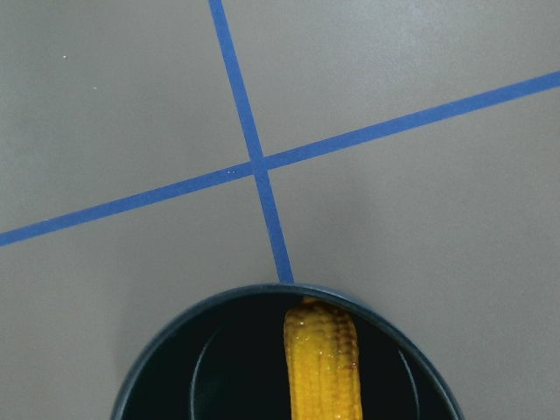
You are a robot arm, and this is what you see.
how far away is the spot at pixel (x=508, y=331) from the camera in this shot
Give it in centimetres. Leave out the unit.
25

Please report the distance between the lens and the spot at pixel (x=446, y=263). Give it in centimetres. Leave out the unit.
26

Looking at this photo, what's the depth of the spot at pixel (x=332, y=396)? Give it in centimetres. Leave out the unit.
23

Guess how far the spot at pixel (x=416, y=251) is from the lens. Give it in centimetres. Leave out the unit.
27

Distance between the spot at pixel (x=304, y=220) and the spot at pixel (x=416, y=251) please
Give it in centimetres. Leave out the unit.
8

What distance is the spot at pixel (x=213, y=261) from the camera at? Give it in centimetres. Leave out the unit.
29

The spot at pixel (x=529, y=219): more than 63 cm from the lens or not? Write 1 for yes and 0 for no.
0

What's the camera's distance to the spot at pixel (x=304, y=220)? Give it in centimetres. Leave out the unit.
28

